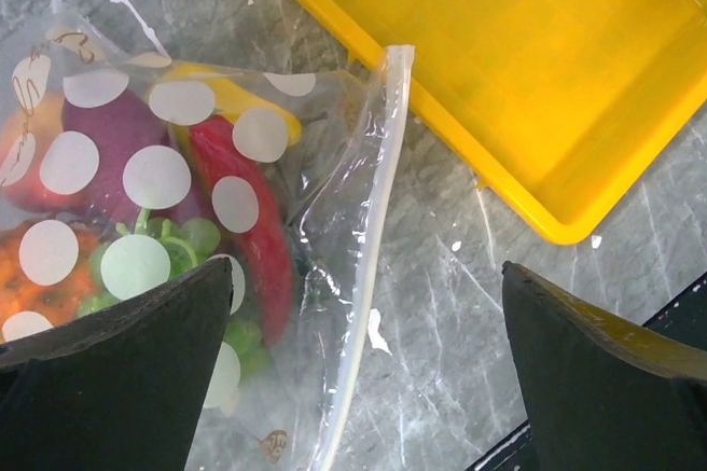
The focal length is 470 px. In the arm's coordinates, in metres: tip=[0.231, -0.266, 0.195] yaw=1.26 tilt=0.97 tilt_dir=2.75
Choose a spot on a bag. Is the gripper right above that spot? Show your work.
Bag: pixel (171, 164)
Spot straight below the gripper: (350, 261)
Offset right in the picture ≈ -0.085 m
Offset up in the picture ≈ 0.044 m
Picture right, in the arm's axes = (cos(yaw), sin(yaw)) = (cos(1.26), sin(1.26)) = (0.306, 0.952)
Picture up, in the arm's axes = (-sin(yaw), cos(yaw)) = (-0.952, 0.306)
Move = offset right · picture right + offset up · picture up = -0.085 · (0.306, 0.952) + 0.044 · (-0.952, 0.306) = (-0.068, -0.067) m
New position = tip + move = (0.231, -0.266) + (-0.068, -0.067) = (0.163, -0.333) m
Distance to move = √((-0.068)² + (-0.067)²) = 0.095 m
Lined up (within 0.02 m)? 0.095 ≥ 0.02, so no
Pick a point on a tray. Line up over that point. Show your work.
Tray: pixel (581, 45)
Spot straight below the gripper: (350, 261)
Offset right in the picture ≈ 0.173 m
Offset up in the picture ≈ 0.163 m
Picture right, in the arm's axes = (cos(yaw), sin(yaw)) = (cos(1.26), sin(1.26)) = (0.306, 0.952)
Picture up, in the arm's axes = (-sin(yaw), cos(yaw)) = (-0.952, 0.306)
Move = offset right · picture right + offset up · picture up = 0.173 · (0.306, 0.952) + 0.163 · (-0.952, 0.306) = (-0.102, 0.215) m
New position = tip + move = (0.231, -0.266) + (-0.102, 0.215) = (0.129, -0.051) m
Distance to move = √((-0.102)² + 0.215²) = 0.238 m
Already lined up (within 0.02 m)? 0.238 ≥ 0.02, so no
